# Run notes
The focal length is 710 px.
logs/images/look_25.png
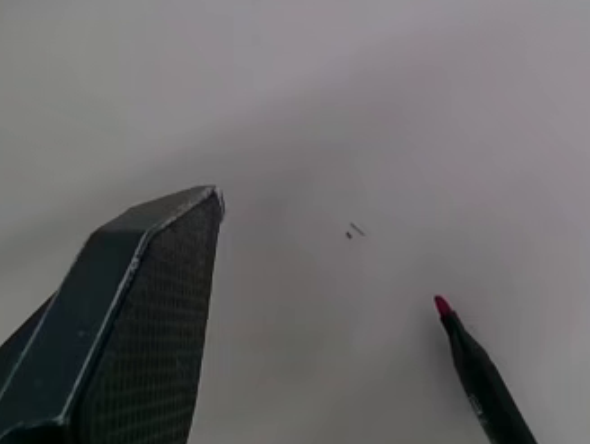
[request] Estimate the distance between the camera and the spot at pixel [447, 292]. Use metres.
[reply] About 0.204 metres
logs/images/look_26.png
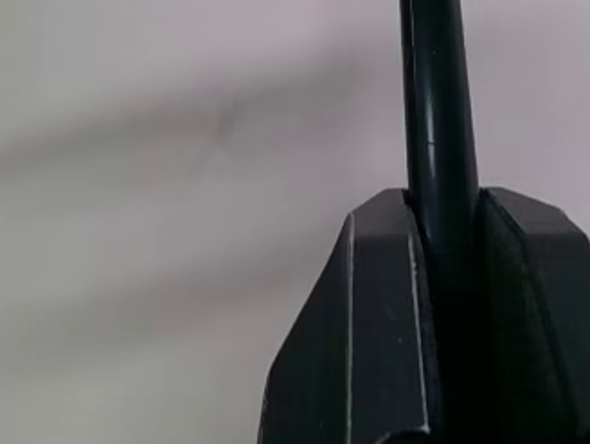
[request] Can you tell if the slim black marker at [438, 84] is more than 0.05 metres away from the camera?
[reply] Yes
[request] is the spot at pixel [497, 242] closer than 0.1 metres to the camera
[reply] Yes
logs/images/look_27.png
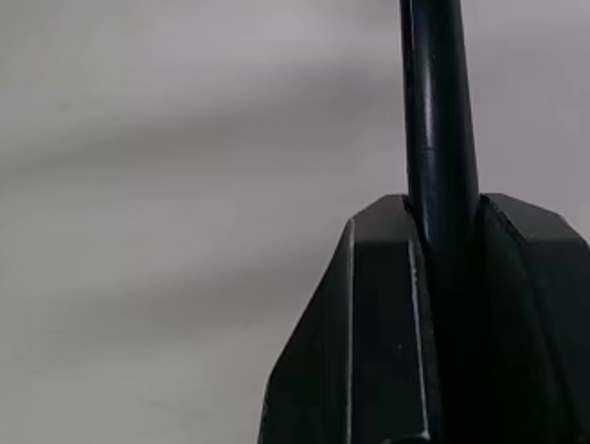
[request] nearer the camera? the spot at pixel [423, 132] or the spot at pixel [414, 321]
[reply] The spot at pixel [414, 321]
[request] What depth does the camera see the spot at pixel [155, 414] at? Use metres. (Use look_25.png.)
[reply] About 0.075 metres
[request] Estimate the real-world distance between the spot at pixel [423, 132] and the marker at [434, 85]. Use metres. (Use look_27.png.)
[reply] About 0.007 metres
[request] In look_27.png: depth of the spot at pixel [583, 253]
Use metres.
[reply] About 0.071 metres
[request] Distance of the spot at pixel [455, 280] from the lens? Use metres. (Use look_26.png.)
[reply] About 0.083 metres
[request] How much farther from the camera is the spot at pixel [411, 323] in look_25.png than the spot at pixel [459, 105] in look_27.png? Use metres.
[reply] 0.105 metres
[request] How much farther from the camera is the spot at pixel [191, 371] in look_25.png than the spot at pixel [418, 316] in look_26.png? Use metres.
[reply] 0.023 metres
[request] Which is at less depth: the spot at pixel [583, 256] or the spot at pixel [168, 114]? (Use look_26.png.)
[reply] The spot at pixel [583, 256]
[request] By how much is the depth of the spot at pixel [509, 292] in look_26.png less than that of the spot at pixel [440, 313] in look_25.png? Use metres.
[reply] 0.124 metres
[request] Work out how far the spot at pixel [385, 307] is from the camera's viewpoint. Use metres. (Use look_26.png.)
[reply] About 0.067 metres
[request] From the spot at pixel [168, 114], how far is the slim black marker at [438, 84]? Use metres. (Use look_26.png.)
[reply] About 0.118 metres
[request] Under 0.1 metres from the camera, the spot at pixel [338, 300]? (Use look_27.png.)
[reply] Yes
